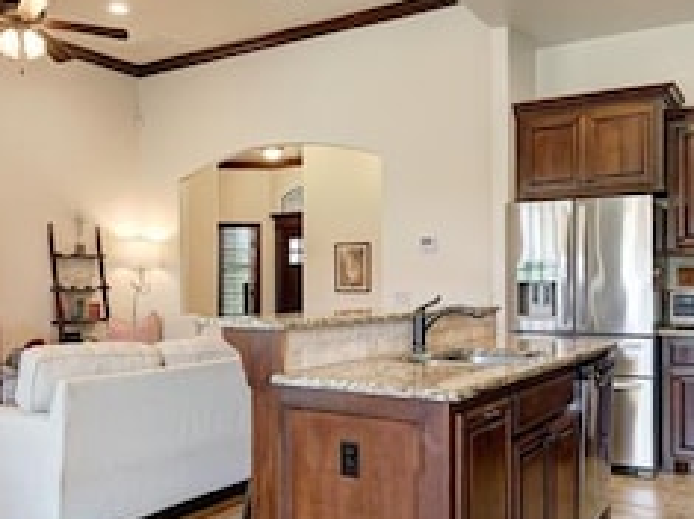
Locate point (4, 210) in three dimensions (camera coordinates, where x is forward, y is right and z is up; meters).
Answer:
(7.07, -3.25, 0.46)

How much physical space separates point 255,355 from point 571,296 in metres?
3.37

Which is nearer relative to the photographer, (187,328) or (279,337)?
(279,337)

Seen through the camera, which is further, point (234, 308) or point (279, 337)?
point (234, 308)

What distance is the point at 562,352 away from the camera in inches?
142

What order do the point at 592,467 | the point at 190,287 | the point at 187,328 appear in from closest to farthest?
the point at 592,467 < the point at 187,328 < the point at 190,287

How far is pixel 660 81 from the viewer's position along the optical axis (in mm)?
6149

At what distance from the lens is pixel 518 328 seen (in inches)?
225

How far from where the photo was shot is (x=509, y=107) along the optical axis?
5.96 m

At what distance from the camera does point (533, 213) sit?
225 inches

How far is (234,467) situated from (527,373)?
82.7 inches

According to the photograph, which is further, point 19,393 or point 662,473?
point 662,473

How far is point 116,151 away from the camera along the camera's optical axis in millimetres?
8220

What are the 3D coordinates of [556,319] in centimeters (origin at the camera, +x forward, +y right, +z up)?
(554, 140, -42)

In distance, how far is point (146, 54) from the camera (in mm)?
7959

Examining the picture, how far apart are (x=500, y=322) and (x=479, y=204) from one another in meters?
0.99

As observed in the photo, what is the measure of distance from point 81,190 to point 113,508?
496cm

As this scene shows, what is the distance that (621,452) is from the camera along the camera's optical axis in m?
5.34

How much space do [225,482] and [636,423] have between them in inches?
108

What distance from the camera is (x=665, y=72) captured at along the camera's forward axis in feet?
20.1

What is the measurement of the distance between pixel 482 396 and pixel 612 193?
3.42 metres

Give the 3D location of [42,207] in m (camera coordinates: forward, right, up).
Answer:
(7.44, -3.02, 0.50)

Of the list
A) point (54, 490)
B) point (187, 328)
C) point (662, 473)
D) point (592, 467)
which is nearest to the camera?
point (54, 490)
